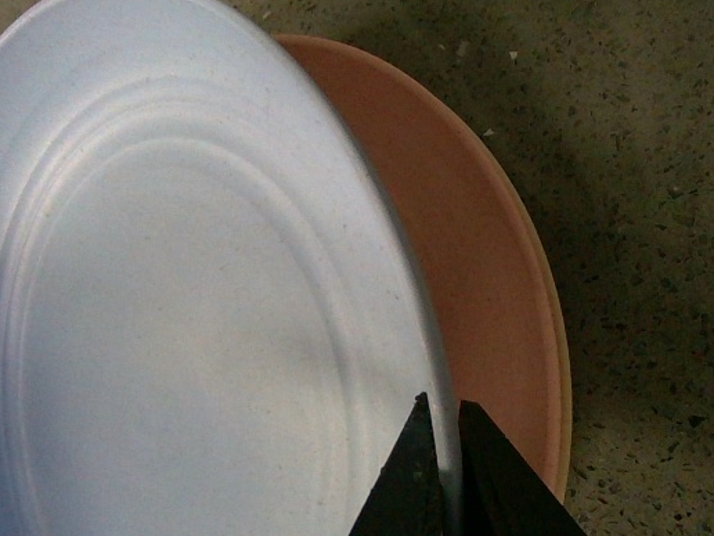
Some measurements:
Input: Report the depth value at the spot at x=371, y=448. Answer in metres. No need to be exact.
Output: 0.11 metres
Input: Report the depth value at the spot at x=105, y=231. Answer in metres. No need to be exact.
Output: 0.17 metres
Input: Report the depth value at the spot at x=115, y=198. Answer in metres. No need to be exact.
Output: 0.16 metres
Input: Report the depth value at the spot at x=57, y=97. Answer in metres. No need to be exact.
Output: 0.16 metres
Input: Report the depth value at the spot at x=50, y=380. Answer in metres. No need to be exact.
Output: 0.18 metres
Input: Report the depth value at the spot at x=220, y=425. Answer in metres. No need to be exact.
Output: 0.14 metres
